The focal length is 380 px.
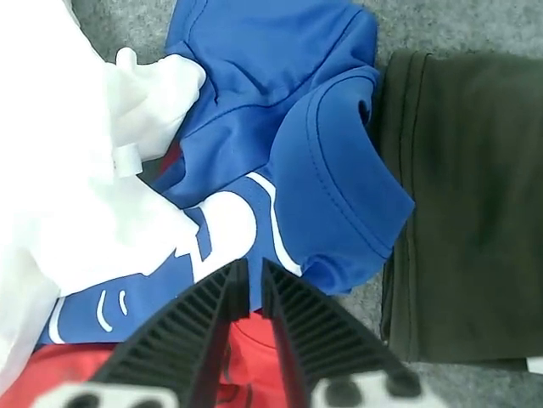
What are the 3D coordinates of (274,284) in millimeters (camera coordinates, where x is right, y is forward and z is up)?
(1, 117, -24)

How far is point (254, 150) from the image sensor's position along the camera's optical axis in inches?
7.45

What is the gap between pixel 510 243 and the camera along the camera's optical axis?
19.7 cm

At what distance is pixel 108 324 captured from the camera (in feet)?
0.610

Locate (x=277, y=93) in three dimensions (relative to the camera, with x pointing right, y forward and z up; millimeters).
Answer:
(4, 209, 61)

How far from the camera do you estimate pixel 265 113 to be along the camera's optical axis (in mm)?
201

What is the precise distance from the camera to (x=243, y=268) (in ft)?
0.411

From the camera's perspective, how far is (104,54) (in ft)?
0.745

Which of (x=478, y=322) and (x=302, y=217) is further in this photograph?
(x=478, y=322)

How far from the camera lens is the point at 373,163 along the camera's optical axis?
0.146 meters

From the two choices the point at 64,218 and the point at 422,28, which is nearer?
the point at 64,218

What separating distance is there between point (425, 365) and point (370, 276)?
9.1 cm

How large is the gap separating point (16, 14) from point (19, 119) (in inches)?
2.49

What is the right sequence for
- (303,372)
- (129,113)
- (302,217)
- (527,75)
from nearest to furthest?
(303,372) → (302,217) → (129,113) → (527,75)

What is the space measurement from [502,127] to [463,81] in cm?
3.2

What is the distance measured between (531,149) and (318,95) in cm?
12.3

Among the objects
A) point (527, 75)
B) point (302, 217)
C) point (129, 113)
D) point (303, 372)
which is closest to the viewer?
point (303, 372)

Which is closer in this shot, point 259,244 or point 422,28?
point 259,244

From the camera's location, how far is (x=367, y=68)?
7.45 inches

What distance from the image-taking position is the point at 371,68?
19.1 cm

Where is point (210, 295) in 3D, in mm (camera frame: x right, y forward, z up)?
(-17, 110, -26)

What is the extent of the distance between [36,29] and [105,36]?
41 mm

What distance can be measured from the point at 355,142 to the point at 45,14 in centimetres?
17.2
